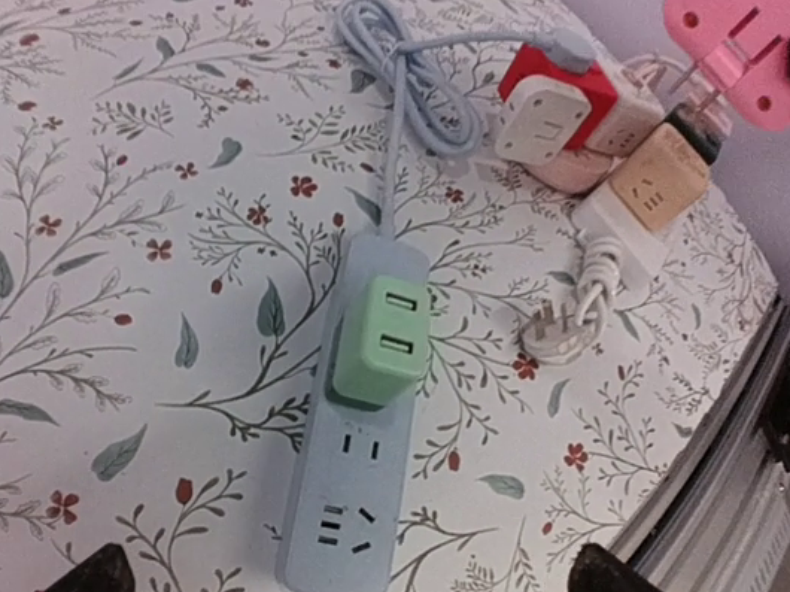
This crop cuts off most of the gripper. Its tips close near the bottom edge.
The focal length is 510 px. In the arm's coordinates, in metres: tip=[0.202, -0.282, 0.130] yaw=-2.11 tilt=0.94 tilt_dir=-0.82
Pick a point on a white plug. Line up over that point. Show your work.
White plug: at (544, 111)
Spot straight below the gripper: (250, 564)
Error right in the picture: about 0.150 m
Error up in the picture: about 0.255 m
Picture right, in the arm's axes = (cos(yaw), sin(yaw)) = (cos(-2.11), sin(-2.11)) = (-0.513, -0.858)
Picture up, in the arm's axes = (-sin(yaw), cos(yaw)) = (0.858, -0.513)
Move = error right * picture right + error up * picture up = 0.150 * (-0.513, -0.858) + 0.255 * (0.858, -0.513) = (0.142, -0.260) m
Target = tip + move = (0.202, -0.282) + (0.142, -0.260) = (0.344, -0.542) m
Distance to move = sqrt(0.142^2 + (-0.260)^2) = 0.296 m
Lined up to begin with (within 0.02 m)? 0.296 >= 0.02, so no
